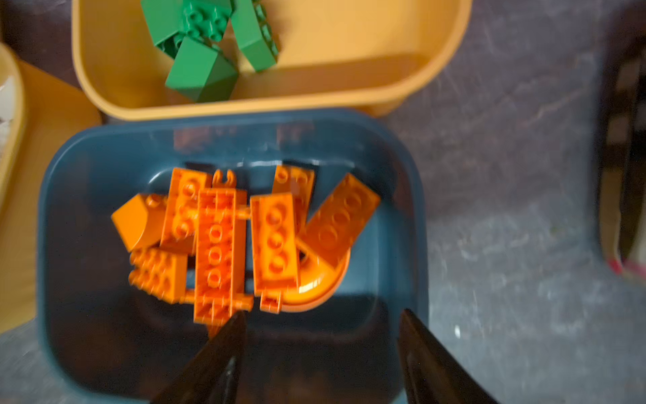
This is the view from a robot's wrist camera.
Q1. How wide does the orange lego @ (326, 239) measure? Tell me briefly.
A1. Around 0.033 m across.

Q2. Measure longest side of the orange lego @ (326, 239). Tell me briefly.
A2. That's around 0.064 m.

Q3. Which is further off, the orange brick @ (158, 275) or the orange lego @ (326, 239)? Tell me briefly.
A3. That's the orange brick.

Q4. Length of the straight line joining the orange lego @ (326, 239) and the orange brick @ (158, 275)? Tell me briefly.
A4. Looks like 0.141 m.

